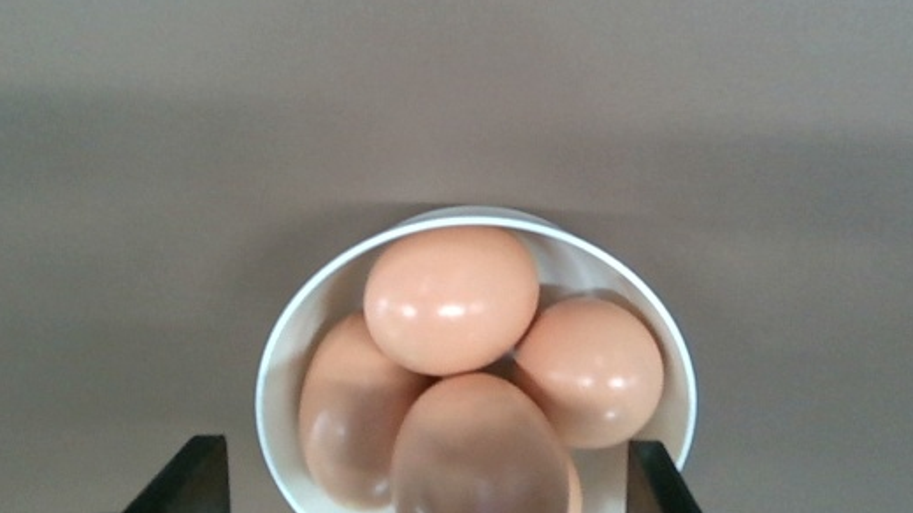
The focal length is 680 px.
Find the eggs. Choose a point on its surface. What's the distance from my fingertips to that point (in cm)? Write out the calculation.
Where the fingertips would meet: pixel (433, 454), depth ≈ 16.4 cm
Eggs: pixel (474, 484), depth ≈ 15.9 cm
Ahead = object depth - fingertip depth = 15.9 - 16.4 = -0.5 cm
Right of the fingertips ≈ 1.0 cm
Down from the fingertips ≈ 0.5 cm
Distance = √(ahead² + right² + down²) = √((-0.5)² + 1.0² + 0.5²) = 1.2 cm
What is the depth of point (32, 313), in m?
0.224
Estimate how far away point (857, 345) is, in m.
0.229
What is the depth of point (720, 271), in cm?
22.1
